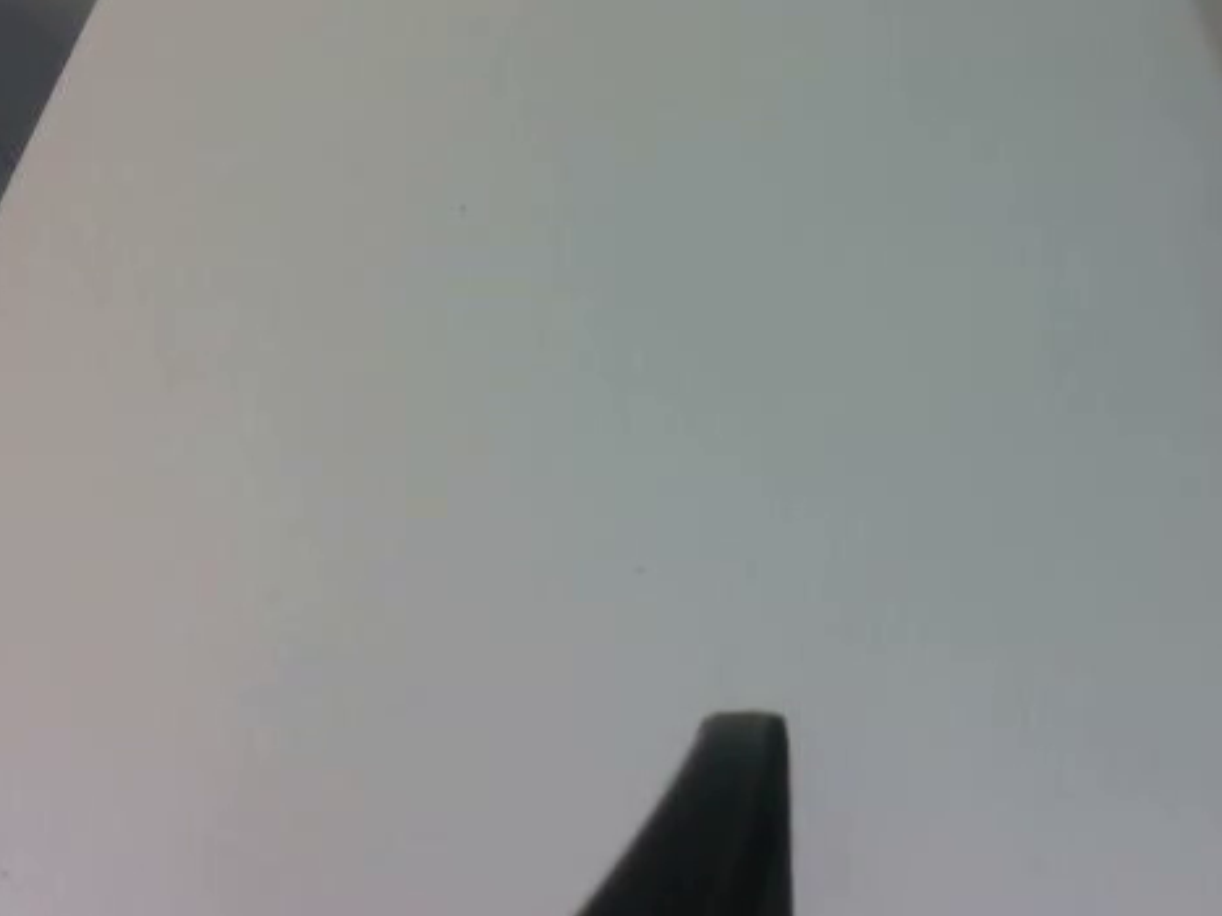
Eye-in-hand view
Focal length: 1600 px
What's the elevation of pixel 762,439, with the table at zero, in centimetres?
0.0
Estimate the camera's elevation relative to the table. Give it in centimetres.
39.6
